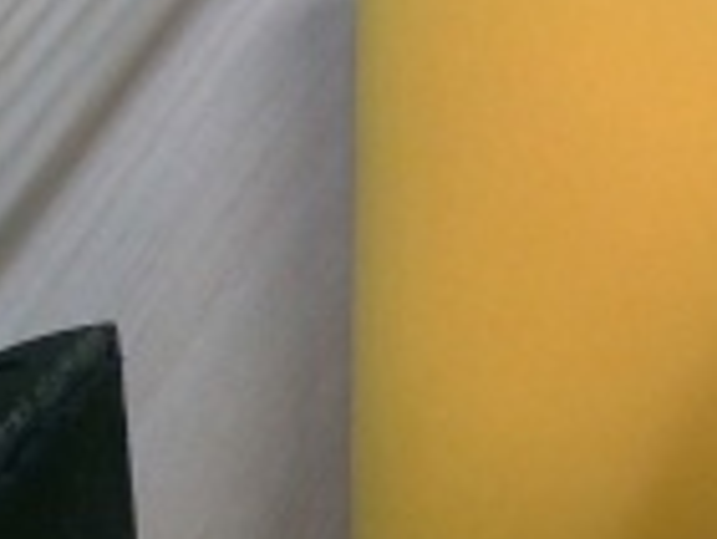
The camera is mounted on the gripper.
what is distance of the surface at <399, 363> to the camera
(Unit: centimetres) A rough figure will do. 13 centimetres.
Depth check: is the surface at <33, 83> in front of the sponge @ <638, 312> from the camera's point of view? No.
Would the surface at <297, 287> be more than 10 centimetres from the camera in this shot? Yes.
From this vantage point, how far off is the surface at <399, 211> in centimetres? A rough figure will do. 13 centimetres.
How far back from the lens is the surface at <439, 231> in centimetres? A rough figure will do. 13 centimetres.
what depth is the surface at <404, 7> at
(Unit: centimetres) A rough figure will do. 14 centimetres.
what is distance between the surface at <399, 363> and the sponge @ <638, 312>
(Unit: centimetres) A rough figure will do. 3 centimetres.
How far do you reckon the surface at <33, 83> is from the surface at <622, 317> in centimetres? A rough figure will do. 10 centimetres.
